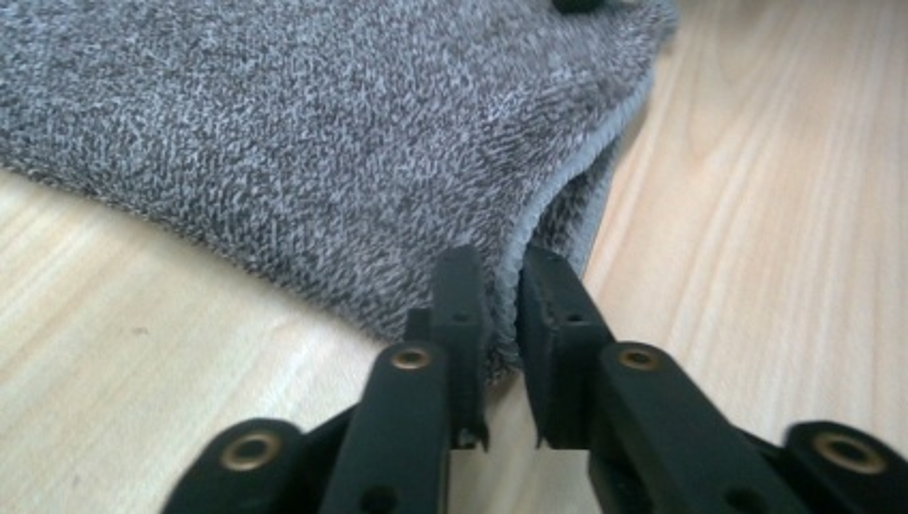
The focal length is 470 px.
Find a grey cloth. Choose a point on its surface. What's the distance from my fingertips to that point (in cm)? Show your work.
Where the fingertips would meet: pixel (496, 283), depth ≈ 11.2 cm
Grey cloth: pixel (341, 135), depth ≈ 11.3 cm
Forward = object depth − fingertip depth = 11.3 − 11.2 = 0.1 cm
Right of the fingertips ≈ -3.8 cm
Down from the fingertips ≈ -3.6 cm
Total distance = √(forward² + right² + down²) = √(0.1² + (-3.8)² + (-3.6)²) = 5.2 cm
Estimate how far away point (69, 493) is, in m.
0.09
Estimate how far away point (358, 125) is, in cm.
11.6
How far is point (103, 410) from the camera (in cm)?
10.0
